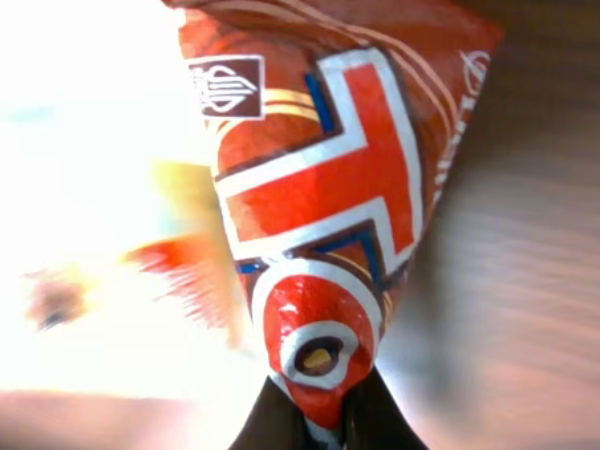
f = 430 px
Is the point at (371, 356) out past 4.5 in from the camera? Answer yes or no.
No.
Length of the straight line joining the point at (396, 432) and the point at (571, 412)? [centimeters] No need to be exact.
10 cm.
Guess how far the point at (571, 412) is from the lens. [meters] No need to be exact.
0.12 m.
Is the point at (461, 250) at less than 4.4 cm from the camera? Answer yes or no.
No.
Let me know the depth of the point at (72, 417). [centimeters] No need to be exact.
24 cm.
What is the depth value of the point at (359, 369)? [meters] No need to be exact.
0.07 m.
